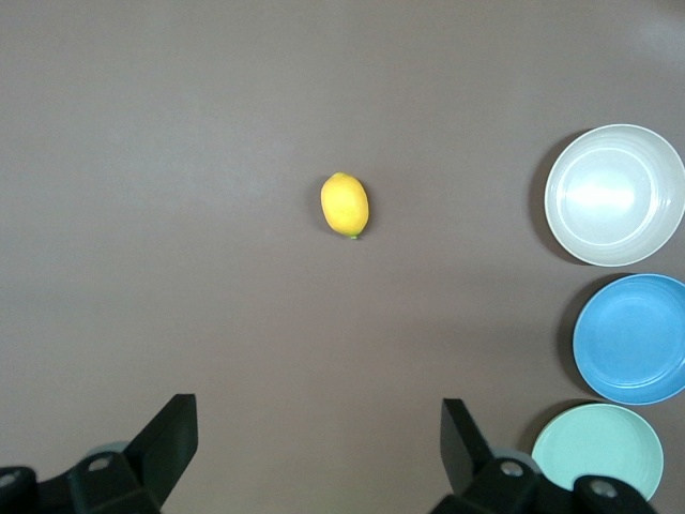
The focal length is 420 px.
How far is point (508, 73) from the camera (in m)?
0.58
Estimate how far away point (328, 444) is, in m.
0.65
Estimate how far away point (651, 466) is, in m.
0.64
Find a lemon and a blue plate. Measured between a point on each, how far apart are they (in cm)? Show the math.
Lemon: pixel (344, 195), depth ≈ 54.4 cm
Blue plate: pixel (628, 336), depth ≈ 61.6 cm
Offset in the image plane ≈ 47.0 cm
Depth offset = 61.6 − 54.4 = 7.2 cm
Distance = √(offset in the image plane² + depth offset²) = √(47.0² + 7.2²) = 47.5 cm
